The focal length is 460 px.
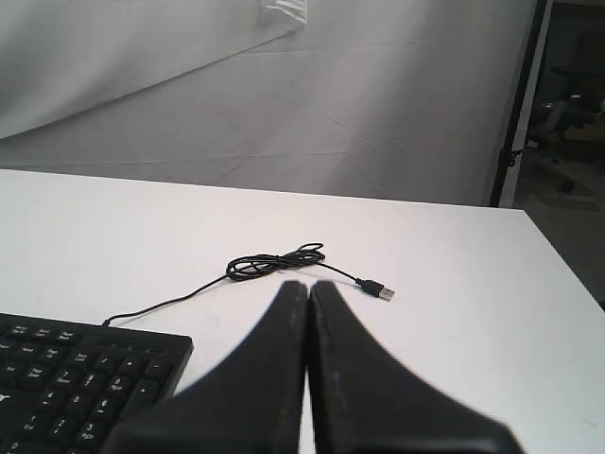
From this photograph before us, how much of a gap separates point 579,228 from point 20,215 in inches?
102.22

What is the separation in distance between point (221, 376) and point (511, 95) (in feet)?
3.678

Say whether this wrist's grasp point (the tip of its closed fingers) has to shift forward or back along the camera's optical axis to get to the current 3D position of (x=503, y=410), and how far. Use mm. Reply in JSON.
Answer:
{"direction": "forward", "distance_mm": 242}

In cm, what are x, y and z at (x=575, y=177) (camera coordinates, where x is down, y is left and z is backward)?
(-20.3, -180.2, -310.1)

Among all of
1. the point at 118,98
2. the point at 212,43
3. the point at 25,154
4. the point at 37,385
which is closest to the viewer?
the point at 37,385

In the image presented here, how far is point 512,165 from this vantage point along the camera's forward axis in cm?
111.5

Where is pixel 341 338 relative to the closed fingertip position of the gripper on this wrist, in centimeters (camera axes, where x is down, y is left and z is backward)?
(-1.0, -0.6, 3.4)

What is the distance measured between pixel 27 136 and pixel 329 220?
3.032 ft

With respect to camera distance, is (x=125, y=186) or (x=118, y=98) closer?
(x=125, y=186)

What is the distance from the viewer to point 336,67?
1051 mm

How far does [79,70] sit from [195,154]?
0.317m

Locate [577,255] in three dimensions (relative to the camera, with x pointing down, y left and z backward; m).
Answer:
(0.223, -1.288, -2.200)

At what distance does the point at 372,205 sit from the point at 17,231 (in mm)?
464

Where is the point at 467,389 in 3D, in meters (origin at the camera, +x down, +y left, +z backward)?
(0.146, -0.133, -0.378)

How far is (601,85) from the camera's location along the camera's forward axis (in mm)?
2717

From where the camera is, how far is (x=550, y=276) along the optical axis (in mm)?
537

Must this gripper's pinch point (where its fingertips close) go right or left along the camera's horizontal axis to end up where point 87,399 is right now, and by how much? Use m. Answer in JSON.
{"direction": "left", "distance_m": 0.148}

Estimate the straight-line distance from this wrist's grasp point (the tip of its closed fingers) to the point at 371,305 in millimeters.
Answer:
361

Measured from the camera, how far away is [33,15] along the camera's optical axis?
3.389 feet

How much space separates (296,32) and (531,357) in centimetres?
82.9

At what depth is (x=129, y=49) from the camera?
1060 millimetres

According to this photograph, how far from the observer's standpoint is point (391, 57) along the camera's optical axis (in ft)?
3.379

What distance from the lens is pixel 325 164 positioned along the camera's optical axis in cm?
114.7

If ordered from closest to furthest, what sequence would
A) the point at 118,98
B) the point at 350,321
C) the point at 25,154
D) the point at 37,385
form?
the point at 350,321
the point at 37,385
the point at 118,98
the point at 25,154

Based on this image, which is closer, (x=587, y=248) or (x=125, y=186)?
(x=125, y=186)

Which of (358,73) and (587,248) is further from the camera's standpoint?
(587,248)

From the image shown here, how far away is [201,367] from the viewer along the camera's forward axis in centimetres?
38.2
